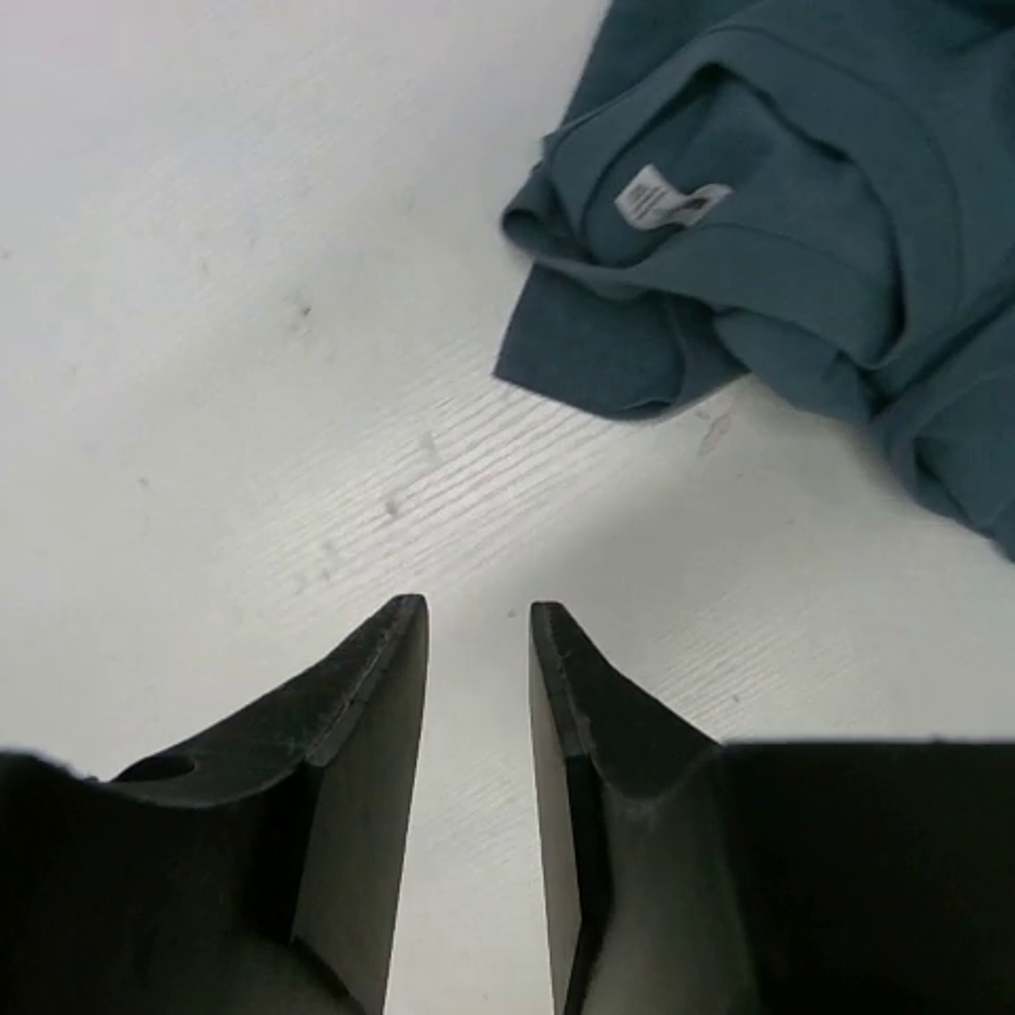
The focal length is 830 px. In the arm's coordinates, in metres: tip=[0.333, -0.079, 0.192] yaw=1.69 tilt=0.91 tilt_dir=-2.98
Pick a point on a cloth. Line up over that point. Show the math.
Cloth: pixel (903, 210)
Where the gripper would land: (520, 574)
Offset right in the picture ≈ 0.114 m
Offset up in the picture ≈ 0.108 m
Picture right, in the arm's axes = (cos(yaw), sin(yaw)) = (cos(1.69), sin(1.69)) = (-0.119, 0.993)
Picture up, in the arm's axes = (-sin(yaw), cos(yaw)) = (-0.993, -0.119)
Move = offset right × picture right + offset up × picture up = 0.114 × (-0.119, 0.993) + 0.108 × (-0.993, -0.119) = (-0.121, 0.100) m
Target = tip + move = (0.333, -0.079) + (-0.121, 0.100) = (0.212, 0.021) m
Distance to move = √((-0.121)² + 0.100²) = 0.157 m
Already lined up (within 0.02 m)? 0.157 ≥ 0.02, so no
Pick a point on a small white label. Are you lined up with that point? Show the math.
Small white label: pixel (650, 201)
Where the gripper would land: (520, 574)
Offset right in the picture ≈ 0.042 m
Offset up in the picture ≈ 0.118 m
Picture right, in the arm's axes = (cos(yaw), sin(yaw)) = (cos(1.69), sin(1.69)) = (-0.119, 0.993)
Picture up, in the arm's axes = (-sin(yaw), cos(yaw)) = (-0.993, -0.119)
Move = offset right × picture right + offset up × picture up = 0.042 × (-0.119, 0.993) + 0.118 × (-0.993, -0.119) = (-0.122, 0.028) m
Target = tip + move = (0.333, -0.079) + (-0.122, 0.028) = (0.211, -0.051) m
Distance to move = √((-0.122)² + 0.028²) = 0.125 m
Lined up (within 0.02 m)? 0.125 ≥ 0.02, so no
